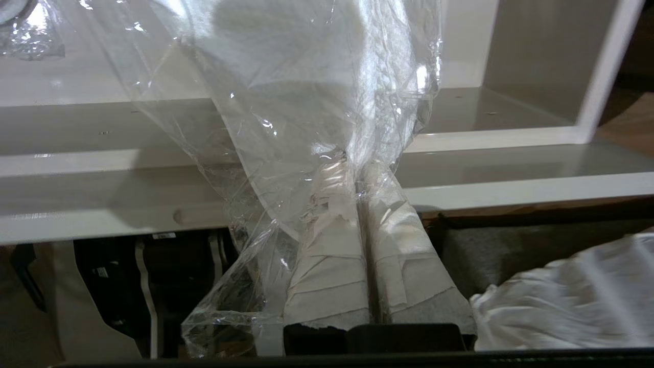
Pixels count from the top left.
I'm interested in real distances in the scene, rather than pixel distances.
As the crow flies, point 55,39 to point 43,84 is 5 centimeters.
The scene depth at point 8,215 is 19 centimeters.
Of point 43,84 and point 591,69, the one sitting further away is point 43,84.
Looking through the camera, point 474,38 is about 37 centimeters away.
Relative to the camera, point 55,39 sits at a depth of 33 centimeters.
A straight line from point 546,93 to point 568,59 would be 3 centimeters long.
